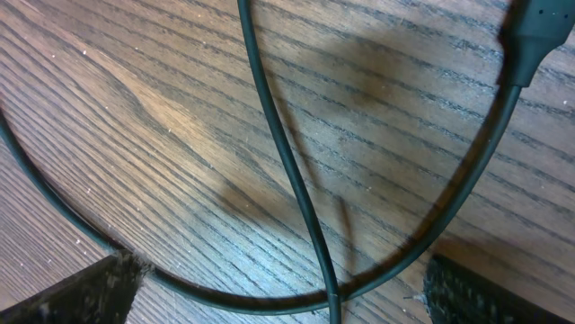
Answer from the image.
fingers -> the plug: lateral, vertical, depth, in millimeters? The fingertips need to go 65 millimetres right, 72 millimetres up and 10 millimetres forward.
